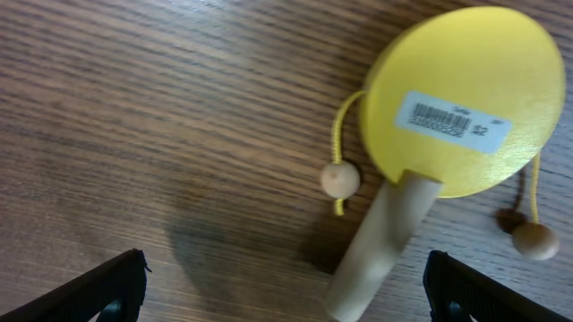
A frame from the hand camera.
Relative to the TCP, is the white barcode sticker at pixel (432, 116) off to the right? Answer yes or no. Yes
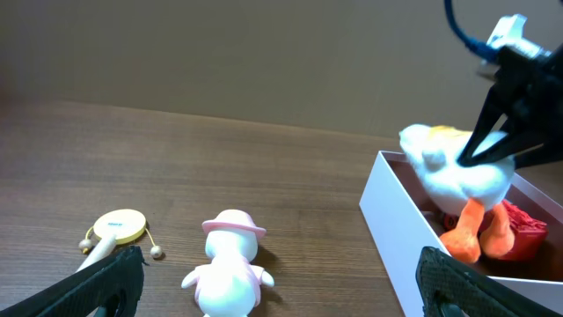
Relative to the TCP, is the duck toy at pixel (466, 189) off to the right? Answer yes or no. Yes
